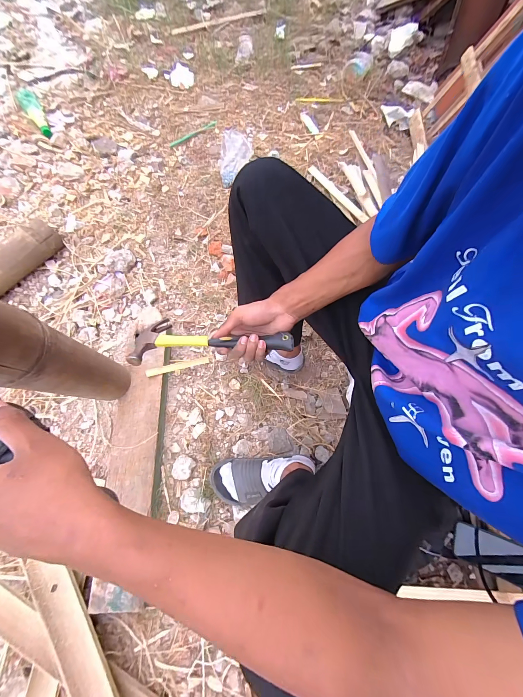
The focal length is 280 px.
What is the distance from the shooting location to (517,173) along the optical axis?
168 mm

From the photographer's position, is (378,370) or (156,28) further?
(156,28)

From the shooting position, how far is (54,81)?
121.8 cm

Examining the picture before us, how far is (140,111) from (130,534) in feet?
5.085

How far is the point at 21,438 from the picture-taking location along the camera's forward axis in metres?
0.203

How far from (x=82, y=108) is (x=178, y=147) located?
48.2 cm

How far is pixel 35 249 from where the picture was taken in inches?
32.26

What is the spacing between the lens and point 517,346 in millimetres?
180

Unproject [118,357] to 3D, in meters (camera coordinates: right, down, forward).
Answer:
(-0.415, 0.026, 0.801)

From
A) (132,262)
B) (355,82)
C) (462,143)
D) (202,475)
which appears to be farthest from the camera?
(355,82)

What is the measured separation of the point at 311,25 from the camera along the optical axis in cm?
144.7

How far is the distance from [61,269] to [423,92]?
1780mm

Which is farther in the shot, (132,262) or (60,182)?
(60,182)

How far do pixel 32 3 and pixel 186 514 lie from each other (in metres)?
2.449

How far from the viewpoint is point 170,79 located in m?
1.221

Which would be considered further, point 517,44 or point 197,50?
point 197,50

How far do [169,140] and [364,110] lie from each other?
848 millimetres

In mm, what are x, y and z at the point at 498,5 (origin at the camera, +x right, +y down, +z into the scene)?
(1138, -1646, 1328)

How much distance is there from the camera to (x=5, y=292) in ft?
2.767

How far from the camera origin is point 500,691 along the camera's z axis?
149 mm

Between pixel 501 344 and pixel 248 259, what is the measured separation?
1.357ft

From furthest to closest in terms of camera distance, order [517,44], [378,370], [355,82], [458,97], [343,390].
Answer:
1. [355,82]
2. [458,97]
3. [343,390]
4. [378,370]
5. [517,44]

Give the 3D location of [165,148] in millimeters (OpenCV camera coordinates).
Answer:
(-383, -795, 1100)
